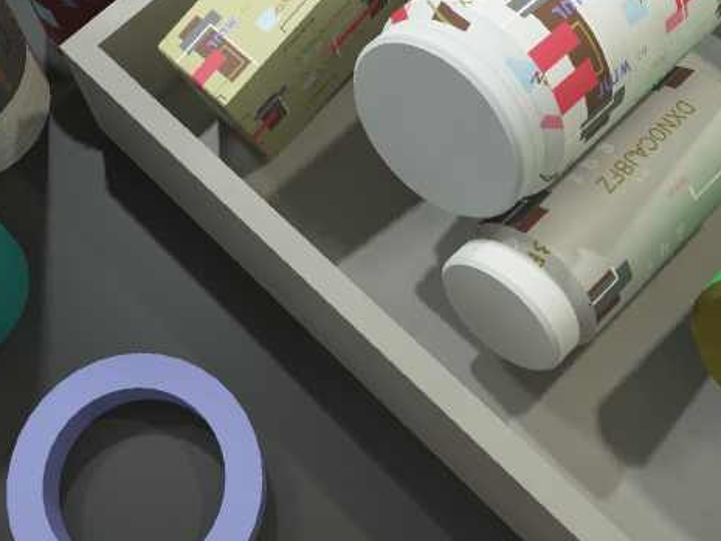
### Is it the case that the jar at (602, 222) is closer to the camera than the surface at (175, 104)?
yes

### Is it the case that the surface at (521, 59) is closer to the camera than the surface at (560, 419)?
yes

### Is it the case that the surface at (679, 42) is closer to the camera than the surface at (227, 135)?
yes

